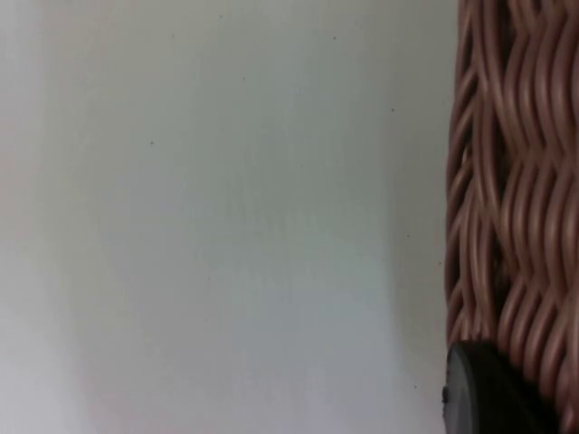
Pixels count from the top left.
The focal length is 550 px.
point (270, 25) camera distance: 9.3 in.
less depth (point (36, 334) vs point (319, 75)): Point (36, 334).
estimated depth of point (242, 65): 9.1 in.
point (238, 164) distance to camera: 9.2 in.
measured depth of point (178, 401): 9.1 in.
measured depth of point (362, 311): 10.2 in.
